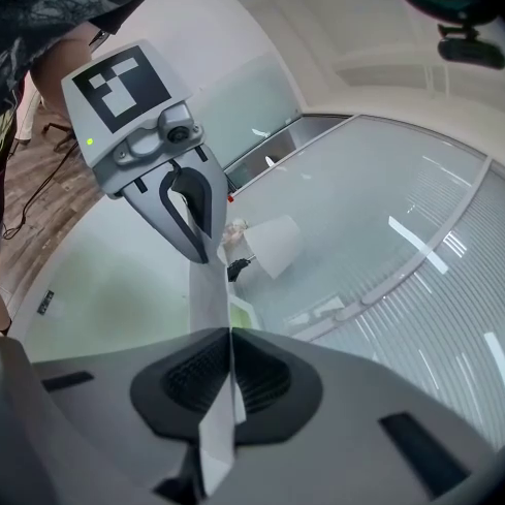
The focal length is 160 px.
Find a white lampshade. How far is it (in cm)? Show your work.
Position in the image: (275, 242)
Endpoints: (255, 256), (300, 232)
Size in pixels = sqrt((300 - 255)^2 + (256 - 232)^2) = 51 px
Physical size ≈ 14.1 cm
Distance = focal length * physical size / size in pixels = 160 * 14.1 / 51 = 44.2 cm
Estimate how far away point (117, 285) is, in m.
0.213
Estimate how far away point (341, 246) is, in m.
0.466
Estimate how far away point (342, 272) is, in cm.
42.3
